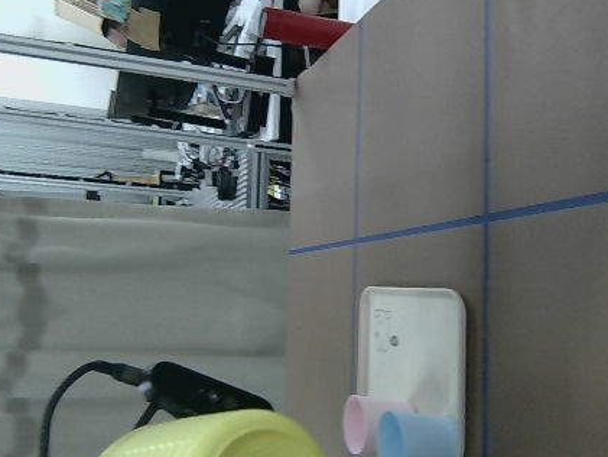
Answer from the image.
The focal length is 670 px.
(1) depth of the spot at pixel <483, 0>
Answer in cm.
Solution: The depth is 81.3 cm.
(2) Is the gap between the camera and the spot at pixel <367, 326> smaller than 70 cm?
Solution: Nope
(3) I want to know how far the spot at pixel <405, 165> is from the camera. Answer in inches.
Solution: I'd estimate 39.0 in.
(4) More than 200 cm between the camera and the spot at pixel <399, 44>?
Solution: Nope
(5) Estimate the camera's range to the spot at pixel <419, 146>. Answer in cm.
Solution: Somewhere near 94.8 cm.
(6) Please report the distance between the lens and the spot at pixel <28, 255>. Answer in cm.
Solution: Its depth is about 192.3 cm.
